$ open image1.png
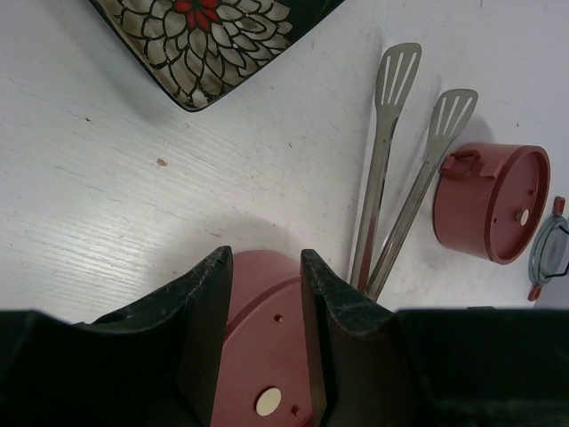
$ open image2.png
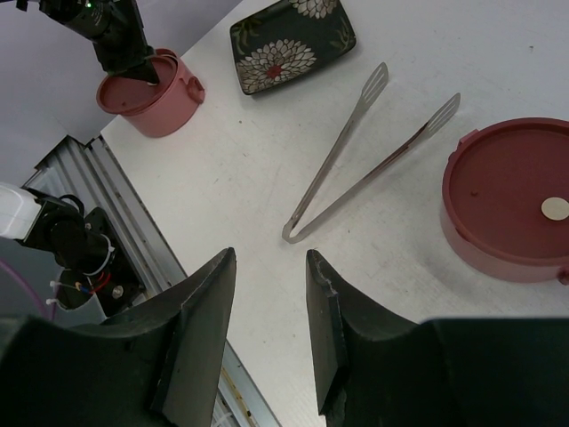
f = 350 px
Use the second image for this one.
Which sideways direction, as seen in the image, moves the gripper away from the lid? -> Left
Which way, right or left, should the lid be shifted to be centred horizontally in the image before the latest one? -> Left
